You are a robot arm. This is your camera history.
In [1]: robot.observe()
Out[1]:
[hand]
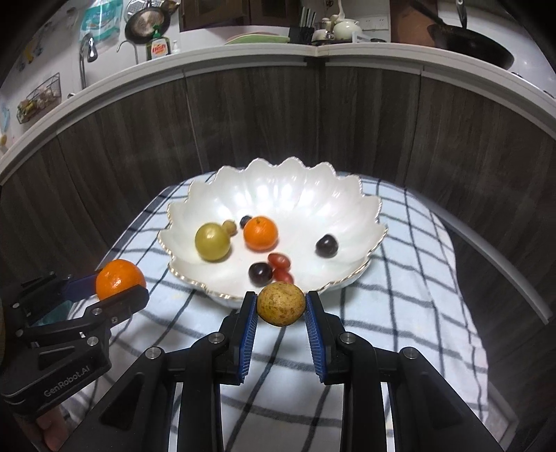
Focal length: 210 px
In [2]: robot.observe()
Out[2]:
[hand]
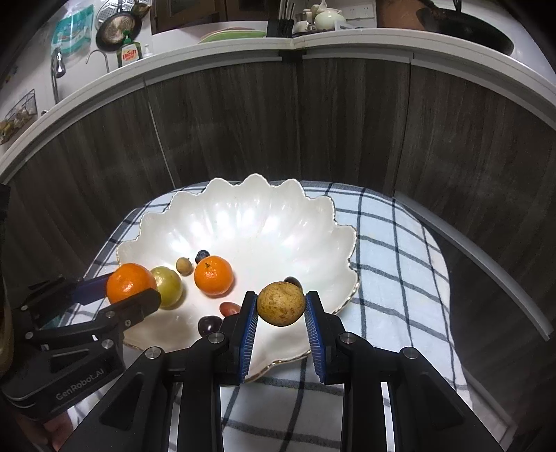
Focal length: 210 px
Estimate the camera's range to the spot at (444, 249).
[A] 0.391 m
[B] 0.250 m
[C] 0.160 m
A

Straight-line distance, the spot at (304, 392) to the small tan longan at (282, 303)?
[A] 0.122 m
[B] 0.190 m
A

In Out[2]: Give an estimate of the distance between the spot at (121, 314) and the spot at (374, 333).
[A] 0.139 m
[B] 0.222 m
B

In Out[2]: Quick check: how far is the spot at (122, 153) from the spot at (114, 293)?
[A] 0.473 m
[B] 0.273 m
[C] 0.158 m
A

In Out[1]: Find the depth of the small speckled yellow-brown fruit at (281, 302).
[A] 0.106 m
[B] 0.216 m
A

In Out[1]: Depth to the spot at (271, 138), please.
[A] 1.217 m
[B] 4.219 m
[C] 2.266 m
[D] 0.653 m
D

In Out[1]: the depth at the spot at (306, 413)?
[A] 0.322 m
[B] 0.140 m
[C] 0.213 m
B

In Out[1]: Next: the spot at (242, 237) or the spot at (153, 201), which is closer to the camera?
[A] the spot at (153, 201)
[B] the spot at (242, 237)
B

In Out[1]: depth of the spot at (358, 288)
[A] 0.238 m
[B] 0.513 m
A

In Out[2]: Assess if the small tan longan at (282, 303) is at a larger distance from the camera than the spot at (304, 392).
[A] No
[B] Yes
A

